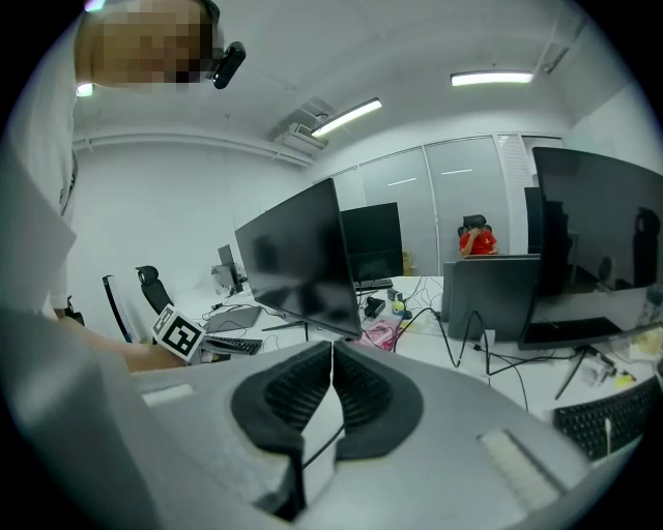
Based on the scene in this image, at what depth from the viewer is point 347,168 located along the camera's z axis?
9.608 ft

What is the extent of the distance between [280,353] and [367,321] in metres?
0.56

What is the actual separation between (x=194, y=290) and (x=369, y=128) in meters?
4.06

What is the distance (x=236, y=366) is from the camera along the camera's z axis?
63 millimetres

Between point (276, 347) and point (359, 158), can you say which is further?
point (359, 158)

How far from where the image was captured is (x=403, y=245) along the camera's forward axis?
8.819 feet

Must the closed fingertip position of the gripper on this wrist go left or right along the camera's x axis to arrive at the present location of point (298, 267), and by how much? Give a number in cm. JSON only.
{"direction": "left", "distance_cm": 8.0}

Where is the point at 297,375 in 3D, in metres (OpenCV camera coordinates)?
(-0.018, 0.060, 0.073)

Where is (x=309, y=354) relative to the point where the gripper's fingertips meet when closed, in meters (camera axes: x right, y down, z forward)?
(-0.006, 0.001, -0.021)

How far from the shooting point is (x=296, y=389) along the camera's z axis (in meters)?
0.07

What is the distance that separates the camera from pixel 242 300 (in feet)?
3.56

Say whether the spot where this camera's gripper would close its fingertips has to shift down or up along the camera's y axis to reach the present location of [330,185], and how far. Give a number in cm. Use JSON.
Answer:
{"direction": "up", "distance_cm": 20.5}

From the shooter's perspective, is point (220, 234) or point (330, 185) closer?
point (330, 185)

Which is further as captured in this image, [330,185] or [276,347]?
[276,347]

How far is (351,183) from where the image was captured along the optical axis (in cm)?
296.6

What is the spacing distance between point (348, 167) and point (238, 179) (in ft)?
7.02

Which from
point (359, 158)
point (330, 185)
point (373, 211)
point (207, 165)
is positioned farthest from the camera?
point (359, 158)

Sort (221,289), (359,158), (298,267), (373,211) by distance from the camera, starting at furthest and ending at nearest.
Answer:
(359,158) → (221,289) → (373,211) → (298,267)

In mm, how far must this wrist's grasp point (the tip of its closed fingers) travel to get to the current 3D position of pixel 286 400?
49

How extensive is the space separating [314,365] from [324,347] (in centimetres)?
1.4

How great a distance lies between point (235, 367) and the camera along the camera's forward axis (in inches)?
2.45

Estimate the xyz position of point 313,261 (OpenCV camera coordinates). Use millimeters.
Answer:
(-43, -8, 370)

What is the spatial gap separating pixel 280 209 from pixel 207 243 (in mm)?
2321

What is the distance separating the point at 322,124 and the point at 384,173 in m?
1.37

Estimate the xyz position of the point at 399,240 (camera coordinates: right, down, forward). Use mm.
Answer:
(334, -118, 726)

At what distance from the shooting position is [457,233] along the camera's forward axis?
2.13 m

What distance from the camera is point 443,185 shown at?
2.08 m
